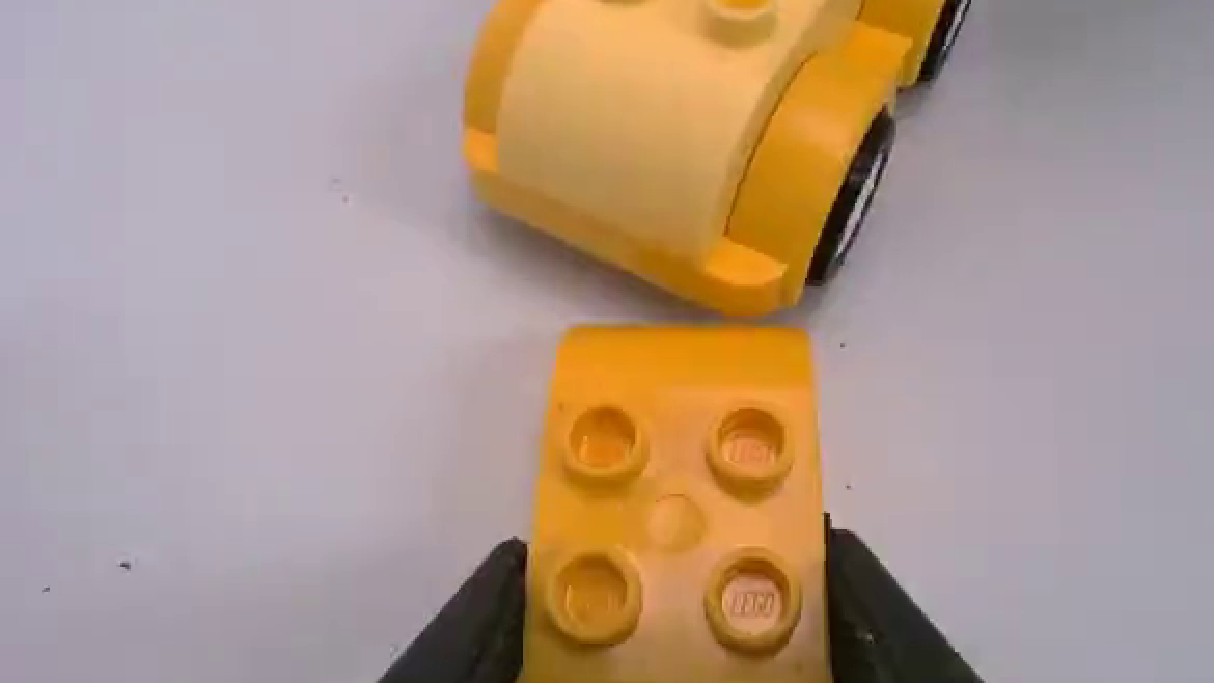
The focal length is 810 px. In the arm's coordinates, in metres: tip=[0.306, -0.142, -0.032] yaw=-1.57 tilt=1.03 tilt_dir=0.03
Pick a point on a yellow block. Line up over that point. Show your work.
Yellow block: pixel (677, 569)
Going straight down, the gripper lands at: (677, 580)
Offset right in the picture ≈ 0.001 m
Offset up in the picture ≈ -0.002 m
Picture right, in the arm's axes = (cos(yaw), sin(yaw)) = (cos(-1.57), sin(-1.57)) = (0.001, -1.000)
Picture up, in the arm's axes = (-sin(yaw), cos(yaw)) = (1.000, 0.001)
Move = offset right × picture right + offset up × picture up = 0.001 × (0.001, -1.000) + (-0.002) × (1.000, 0.001) = (-0.002, -0.001) m
New position = tip + move = (0.306, -0.142) + (-0.002, -0.001) = (0.304, -0.143) m
Distance to move = √((-0.002)² + (-0.001)²) = 0.002 m
Lined up before moving (within 0.02 m)? 0.002 < 0.02, so yes
